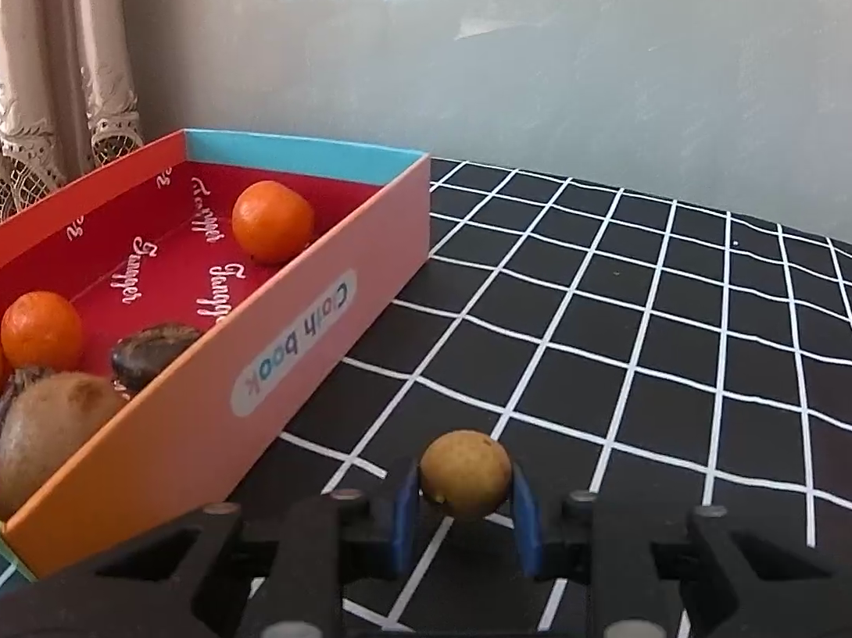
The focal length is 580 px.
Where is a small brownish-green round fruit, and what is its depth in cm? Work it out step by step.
Location: (463, 469)
Edges: (440, 506), (492, 440)
Apparent size = √((492 - 440)² + (506 - 440)²) = 84 px
Physical size ≈ 2.0 cm
Depth = focal length × physical size / apparent size = 580 × 2.0 / 84 = 13.8 cm
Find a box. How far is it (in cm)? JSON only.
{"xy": [137, 244], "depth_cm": 29.9}
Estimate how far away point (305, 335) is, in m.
0.200
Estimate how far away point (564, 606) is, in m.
0.151
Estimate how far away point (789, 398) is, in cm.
22.3
